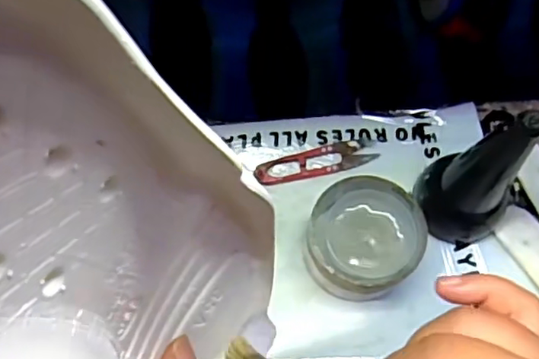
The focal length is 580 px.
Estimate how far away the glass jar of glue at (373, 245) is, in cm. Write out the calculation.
Edges: (304, 238), (427, 237)
Actual size ≈ 9.2 cm
Size in the image = √((427 - 304)² + (238 - 237)²) = 123 px
Distance = focal length × actual size / size in the image = 580 × 9.2 / 123 = 43.4 cm
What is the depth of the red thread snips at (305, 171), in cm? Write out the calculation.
Edges: (254, 178), (365, 147)
Actual size ≈ 9.5 cm
Size in the image = √((365 - 254)² + (178 - 147)²) = 115 px
Distance = focal length × actual size / size in the image = 580 × 9.5 / 115 = 47.9 cm
